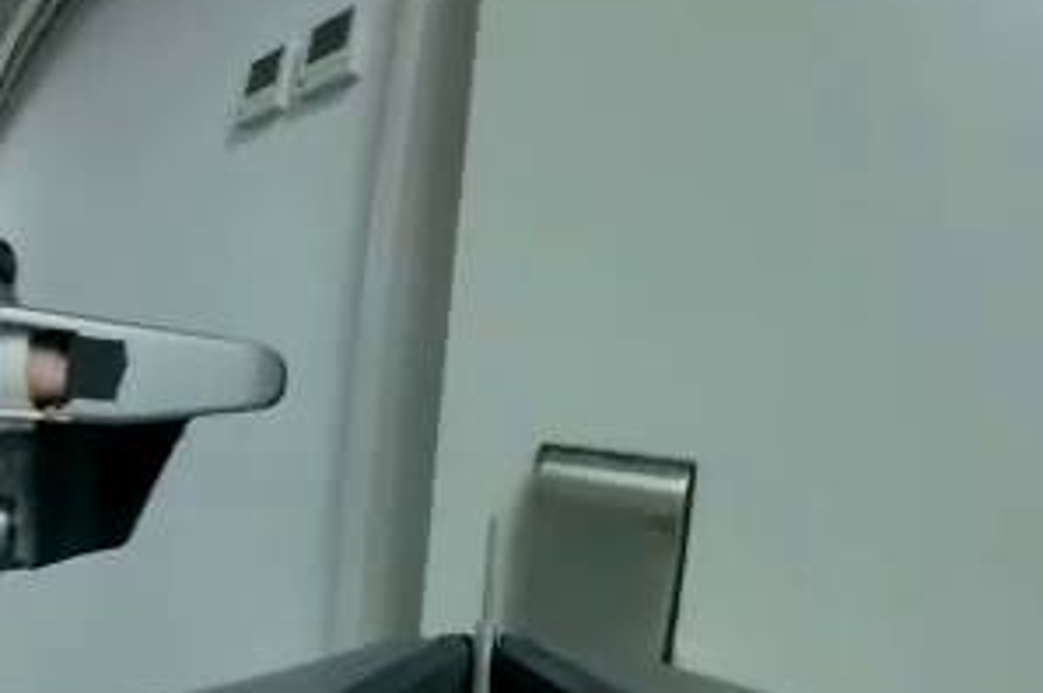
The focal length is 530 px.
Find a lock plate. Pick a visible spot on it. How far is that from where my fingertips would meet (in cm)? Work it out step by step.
Where the fingertips would meet: pixel (456, 636), depth ≈ 10.7 cm
Lock plate: pixel (614, 540), depth ≈ 21.5 cm
Ahead = object depth − fingertip depth = 21.5 − 10.7 = 10.8 cm
Right of the fingertips ≈ 5.9 cm
Down from the fingertips ≈ 1.2 cm
Straight-line distance = √(ahead² + right² + down²) = √(10.8² + 5.9² + 1.2²) = 12.4 cm
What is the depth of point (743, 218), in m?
0.204
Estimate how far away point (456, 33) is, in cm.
34.7
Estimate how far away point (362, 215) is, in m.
0.401
